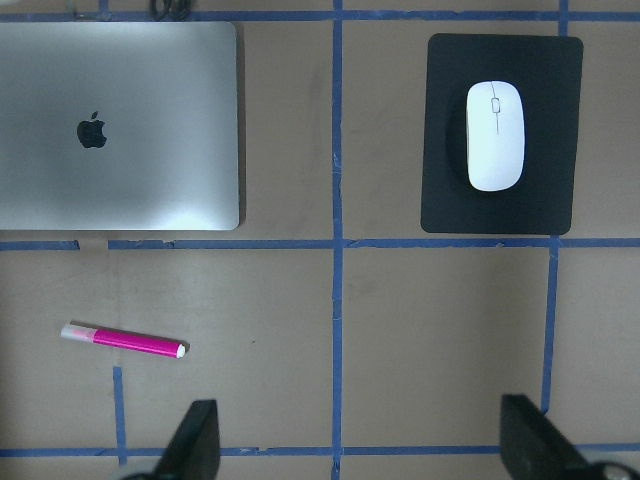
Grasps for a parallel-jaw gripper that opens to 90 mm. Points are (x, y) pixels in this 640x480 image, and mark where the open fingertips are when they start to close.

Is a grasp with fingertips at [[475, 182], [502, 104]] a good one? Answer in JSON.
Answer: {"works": false, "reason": "too_narrow"}

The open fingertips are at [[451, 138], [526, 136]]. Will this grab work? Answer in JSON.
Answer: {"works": true}

